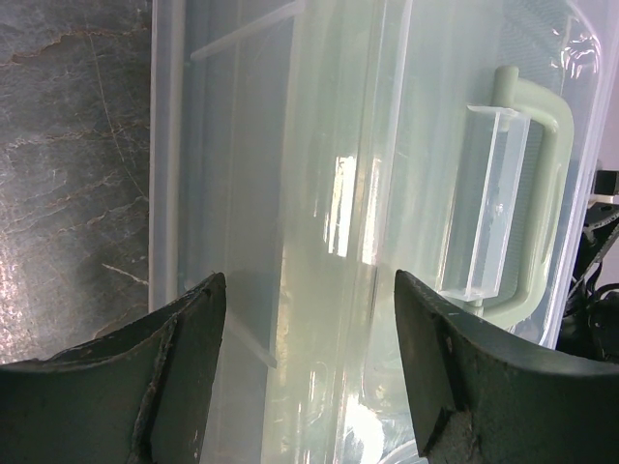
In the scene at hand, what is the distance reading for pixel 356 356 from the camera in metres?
0.14

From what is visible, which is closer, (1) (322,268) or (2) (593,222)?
(1) (322,268)

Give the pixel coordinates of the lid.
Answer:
[319,193]

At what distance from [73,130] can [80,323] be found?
0.452ft

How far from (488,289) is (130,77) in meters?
0.26

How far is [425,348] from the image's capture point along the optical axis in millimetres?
106

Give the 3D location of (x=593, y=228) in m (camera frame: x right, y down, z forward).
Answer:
(0.220, -0.004, 0.297)

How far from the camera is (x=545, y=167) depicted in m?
0.18

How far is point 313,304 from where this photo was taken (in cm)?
12.6

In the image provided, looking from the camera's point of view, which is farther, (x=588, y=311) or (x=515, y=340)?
(x=588, y=311)

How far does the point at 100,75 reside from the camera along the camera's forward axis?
0.25 m

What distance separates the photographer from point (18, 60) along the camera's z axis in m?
0.23

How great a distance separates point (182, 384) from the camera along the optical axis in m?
0.10

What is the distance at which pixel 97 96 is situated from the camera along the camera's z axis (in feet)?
0.83

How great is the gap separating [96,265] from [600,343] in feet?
1.40

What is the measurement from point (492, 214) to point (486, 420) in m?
0.11

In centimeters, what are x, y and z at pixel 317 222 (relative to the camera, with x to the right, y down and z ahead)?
(0.1, -0.3, 12.1)

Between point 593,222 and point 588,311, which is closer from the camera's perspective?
point 593,222
